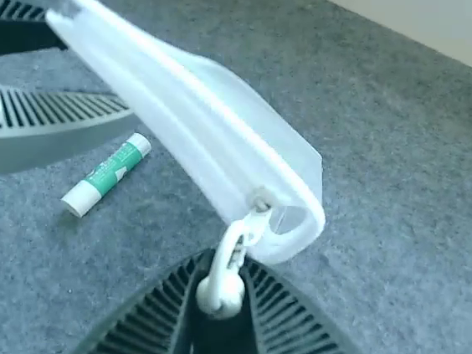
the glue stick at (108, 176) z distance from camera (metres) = 0.294
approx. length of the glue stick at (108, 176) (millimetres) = 83
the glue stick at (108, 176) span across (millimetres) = 19
